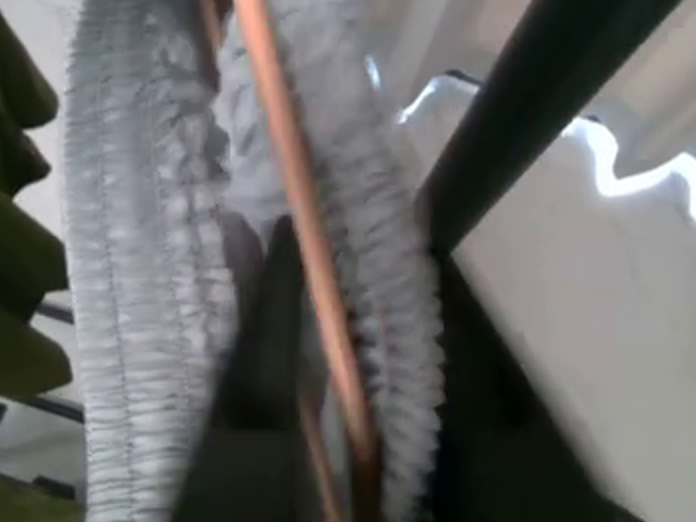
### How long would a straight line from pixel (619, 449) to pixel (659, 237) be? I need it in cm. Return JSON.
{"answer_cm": 42.0}

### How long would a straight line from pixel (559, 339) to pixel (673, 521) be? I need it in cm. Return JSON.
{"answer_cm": 35.1}

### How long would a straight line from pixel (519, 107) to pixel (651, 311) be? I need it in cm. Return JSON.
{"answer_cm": 124.1}

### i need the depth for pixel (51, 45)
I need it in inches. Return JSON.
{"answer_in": 48.3}

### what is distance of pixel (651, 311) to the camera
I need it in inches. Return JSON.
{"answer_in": 49.5}

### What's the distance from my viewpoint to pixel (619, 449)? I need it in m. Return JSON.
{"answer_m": 1.169}

